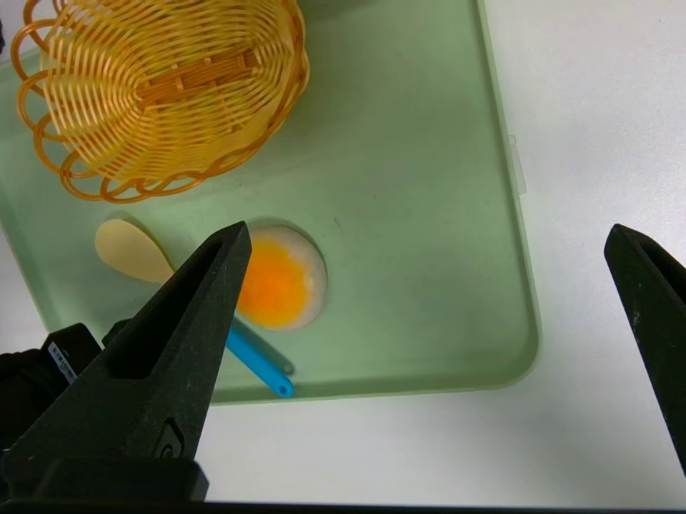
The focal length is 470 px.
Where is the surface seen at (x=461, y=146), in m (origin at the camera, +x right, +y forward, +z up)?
(0.065, 0.249, 0.060)

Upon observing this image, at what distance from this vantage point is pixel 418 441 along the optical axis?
31.4cm

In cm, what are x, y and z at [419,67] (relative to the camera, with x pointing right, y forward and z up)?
(4.1, 24.7, 10.2)

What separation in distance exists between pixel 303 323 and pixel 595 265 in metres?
0.18

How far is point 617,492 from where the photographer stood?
0.889ft

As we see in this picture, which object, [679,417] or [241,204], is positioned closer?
[679,417]

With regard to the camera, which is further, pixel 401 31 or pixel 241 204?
pixel 241 204

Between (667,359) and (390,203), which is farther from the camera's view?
(390,203)

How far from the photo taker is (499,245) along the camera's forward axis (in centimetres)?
25.6

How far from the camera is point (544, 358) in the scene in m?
0.27

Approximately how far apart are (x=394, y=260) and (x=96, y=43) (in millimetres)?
214

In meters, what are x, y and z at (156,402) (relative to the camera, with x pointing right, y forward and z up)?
(-0.028, 0.072, -0.022)

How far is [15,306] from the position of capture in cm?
42.9

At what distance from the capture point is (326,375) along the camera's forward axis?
324 millimetres

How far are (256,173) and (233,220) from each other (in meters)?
0.04

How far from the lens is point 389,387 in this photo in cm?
30.8

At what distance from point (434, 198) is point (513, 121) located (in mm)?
59

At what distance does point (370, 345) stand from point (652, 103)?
20.9 cm

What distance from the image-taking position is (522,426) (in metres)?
0.28

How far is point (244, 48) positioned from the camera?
0.26 m

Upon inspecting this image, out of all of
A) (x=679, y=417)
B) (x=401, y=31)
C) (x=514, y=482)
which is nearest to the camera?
(x=679, y=417)

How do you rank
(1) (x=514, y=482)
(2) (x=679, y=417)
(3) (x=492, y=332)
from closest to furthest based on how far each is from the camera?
(2) (x=679, y=417) → (3) (x=492, y=332) → (1) (x=514, y=482)

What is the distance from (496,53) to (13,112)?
338 mm
